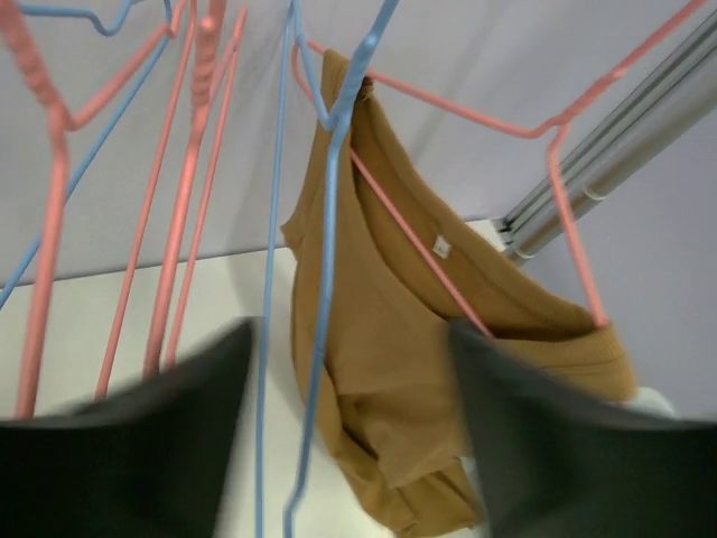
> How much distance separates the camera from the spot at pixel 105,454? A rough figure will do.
It's about 6 centimetres away.
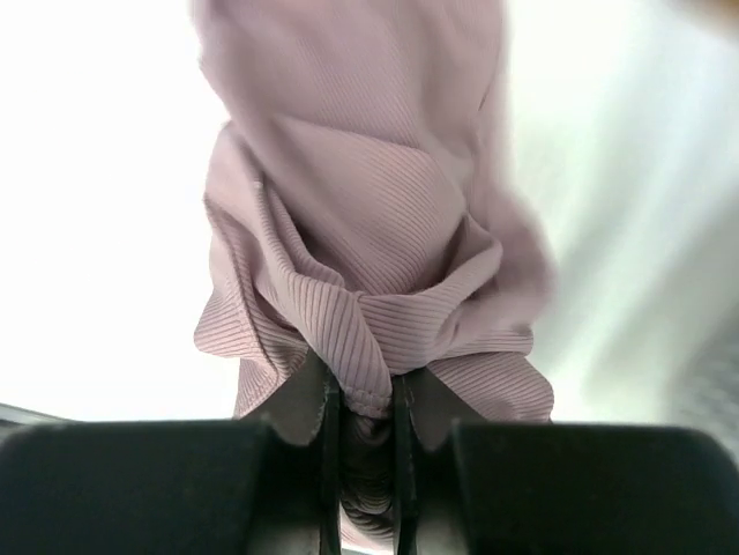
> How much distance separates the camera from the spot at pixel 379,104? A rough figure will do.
It's about 17 centimetres away.
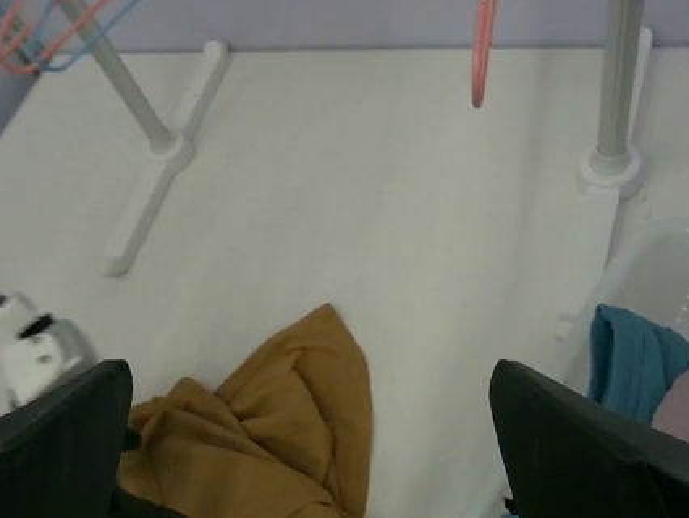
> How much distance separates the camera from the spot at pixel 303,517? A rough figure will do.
It's about 48 centimetres away.
